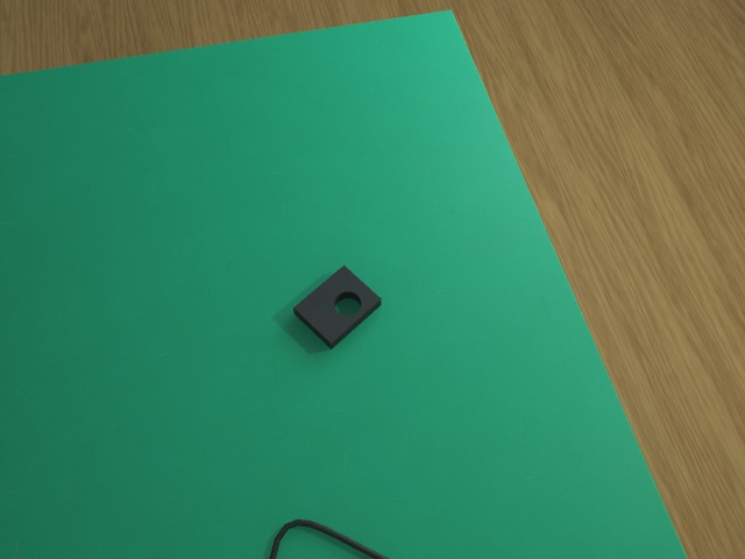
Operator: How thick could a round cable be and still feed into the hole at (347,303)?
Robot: 3 centimetres
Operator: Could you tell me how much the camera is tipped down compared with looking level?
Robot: 62 deg
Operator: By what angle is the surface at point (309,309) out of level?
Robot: 0 deg
